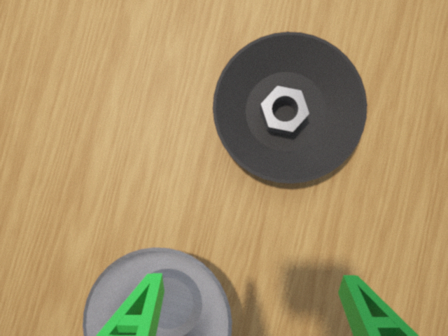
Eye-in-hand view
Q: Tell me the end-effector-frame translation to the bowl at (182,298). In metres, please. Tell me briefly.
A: The bowl at (182,298) is 0.050 m to the left, 0.169 m down and 0.118 m forward.
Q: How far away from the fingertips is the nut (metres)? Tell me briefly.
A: Around 0.214 m, I'd say.
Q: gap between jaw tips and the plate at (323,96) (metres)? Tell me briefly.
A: The gap is 0.238 m.
